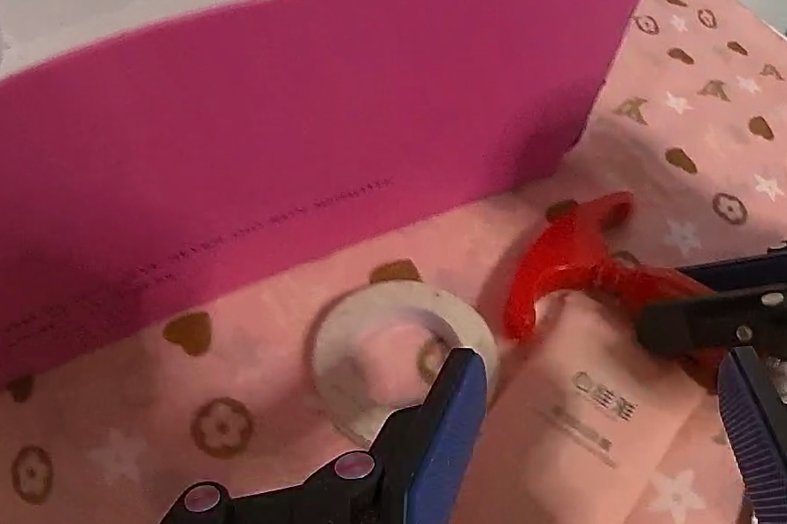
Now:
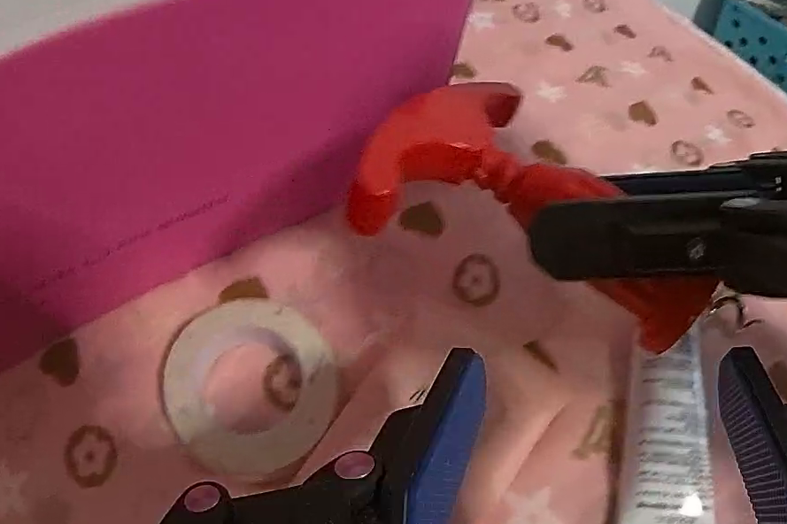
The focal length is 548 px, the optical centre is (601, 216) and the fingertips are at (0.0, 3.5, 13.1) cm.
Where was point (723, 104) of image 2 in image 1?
out of view
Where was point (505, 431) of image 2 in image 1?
[653, 415]
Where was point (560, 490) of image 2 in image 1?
[702, 472]
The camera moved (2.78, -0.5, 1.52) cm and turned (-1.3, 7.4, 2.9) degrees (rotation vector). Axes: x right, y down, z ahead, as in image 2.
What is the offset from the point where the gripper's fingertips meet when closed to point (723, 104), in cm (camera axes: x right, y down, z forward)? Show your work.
Same point in image 1: out of view, so can't triangulate
Estimated depth ≈ 36.0 cm
Right of the camera ≈ 8.3 cm
Down from the camera ≈ -7.6 cm
Offset = (right, down, depth) − fingertips = (8.3, -7.6, 36.0) − (0.0, 3.5, 13.1) = (8.3, -11.1, 22.9) cm
Is that point where the fingertips would close? no
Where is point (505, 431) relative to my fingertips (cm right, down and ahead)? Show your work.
Same point in image 1: (653, 415)
Lens distortion: too large to triangulate
Estimated depth ≈ 16.0 cm
Right of the camera ≈ -3.0 cm
Down from the camera ≈ 6.7 cm
Offset = (right, down, depth) − fingertips = (-3.0, 6.7, 16.0) − (0.0, 3.5, 13.1) = (-3.0, 3.2, 2.9) cm
Is that point where the fingertips would close? no
